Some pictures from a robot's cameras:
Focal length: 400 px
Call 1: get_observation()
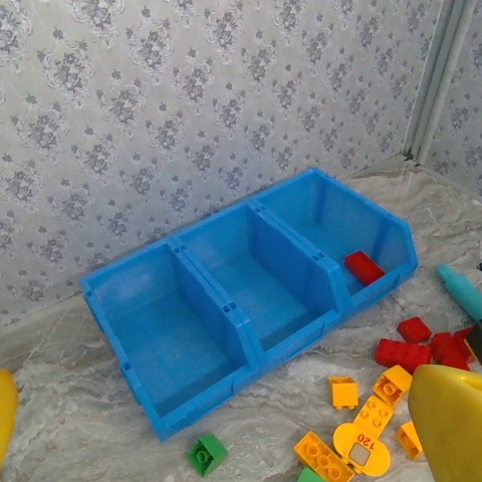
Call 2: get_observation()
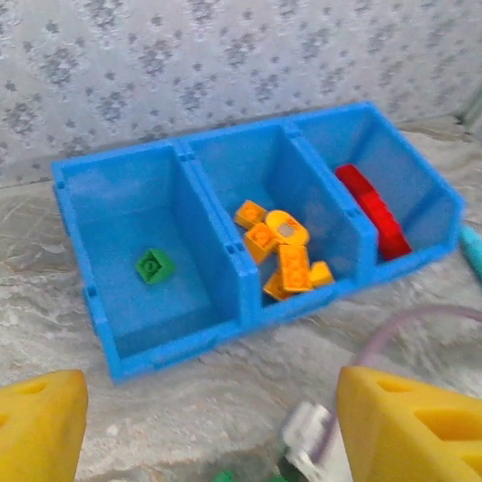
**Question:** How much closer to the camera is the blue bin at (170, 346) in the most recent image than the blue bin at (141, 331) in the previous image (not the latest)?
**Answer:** 23.3 centimeters

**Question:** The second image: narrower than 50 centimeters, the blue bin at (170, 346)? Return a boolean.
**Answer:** true

